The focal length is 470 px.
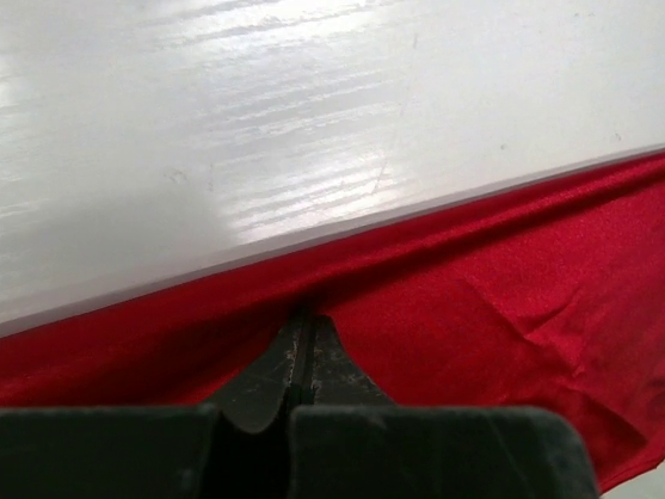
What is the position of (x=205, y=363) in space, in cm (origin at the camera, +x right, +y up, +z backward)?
(-3.8, -3.4, -13.8)

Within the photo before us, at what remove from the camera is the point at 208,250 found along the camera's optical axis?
0.13 m

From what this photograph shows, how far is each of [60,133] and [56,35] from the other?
0.02 meters

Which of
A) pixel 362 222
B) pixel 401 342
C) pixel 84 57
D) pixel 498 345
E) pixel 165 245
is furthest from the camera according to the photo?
pixel 498 345

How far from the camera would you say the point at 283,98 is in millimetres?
122

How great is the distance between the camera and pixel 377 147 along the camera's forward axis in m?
0.14

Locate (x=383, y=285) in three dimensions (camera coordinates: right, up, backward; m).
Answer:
(0.017, -0.012, -0.158)

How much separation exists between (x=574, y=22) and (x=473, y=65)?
0.04 m

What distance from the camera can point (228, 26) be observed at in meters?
0.11

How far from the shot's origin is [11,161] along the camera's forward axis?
100 mm

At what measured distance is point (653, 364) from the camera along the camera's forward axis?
267mm

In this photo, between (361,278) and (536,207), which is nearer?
(361,278)

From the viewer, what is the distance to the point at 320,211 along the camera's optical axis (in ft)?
0.46

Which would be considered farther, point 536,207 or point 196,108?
point 536,207

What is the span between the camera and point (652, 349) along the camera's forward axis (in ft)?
0.86

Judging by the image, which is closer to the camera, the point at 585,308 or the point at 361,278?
the point at 361,278

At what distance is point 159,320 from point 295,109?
67 millimetres

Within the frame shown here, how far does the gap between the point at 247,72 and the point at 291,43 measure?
0.01 meters

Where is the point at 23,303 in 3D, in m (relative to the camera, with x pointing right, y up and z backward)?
(-0.075, -0.013, -0.111)

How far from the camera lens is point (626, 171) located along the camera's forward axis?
0.19 m

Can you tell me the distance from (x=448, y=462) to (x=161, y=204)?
0.340 feet

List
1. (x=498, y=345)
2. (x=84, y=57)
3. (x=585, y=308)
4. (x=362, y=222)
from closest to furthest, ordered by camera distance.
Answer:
(x=84, y=57)
(x=362, y=222)
(x=498, y=345)
(x=585, y=308)

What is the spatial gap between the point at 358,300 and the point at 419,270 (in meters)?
0.02
